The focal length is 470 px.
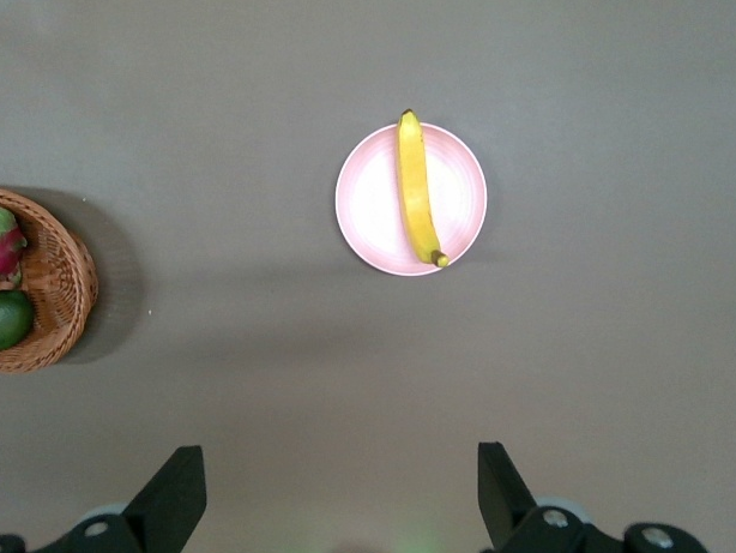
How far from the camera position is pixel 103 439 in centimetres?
70.5

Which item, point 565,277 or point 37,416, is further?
point 37,416

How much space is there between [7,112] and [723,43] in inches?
36.70

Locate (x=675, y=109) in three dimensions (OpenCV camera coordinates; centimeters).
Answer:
(39.4, -21.4, 58.8)

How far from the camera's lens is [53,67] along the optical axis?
2.020 ft

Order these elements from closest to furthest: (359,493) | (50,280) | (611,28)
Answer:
(611,28) < (50,280) < (359,493)

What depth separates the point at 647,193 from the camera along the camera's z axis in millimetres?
608

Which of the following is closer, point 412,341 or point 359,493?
point 412,341

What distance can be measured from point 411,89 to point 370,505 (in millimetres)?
605

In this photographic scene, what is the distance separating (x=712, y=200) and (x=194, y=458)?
707 mm

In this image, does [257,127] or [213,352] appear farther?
[213,352]

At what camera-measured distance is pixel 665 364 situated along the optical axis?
0.646 m

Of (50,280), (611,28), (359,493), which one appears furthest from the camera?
(359,493)

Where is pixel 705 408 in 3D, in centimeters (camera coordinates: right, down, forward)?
(48.7, 19.0, 65.5)

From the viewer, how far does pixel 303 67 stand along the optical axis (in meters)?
0.602

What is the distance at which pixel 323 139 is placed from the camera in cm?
61.7

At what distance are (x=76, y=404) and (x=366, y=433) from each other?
17.37 inches

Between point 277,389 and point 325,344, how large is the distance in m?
0.100

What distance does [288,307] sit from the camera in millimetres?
657

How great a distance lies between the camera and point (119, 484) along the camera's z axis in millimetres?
718

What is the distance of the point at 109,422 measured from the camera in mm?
700

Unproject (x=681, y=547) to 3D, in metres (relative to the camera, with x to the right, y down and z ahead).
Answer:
(0.062, 0.054, 0.090)

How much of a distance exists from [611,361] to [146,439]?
2.288 feet
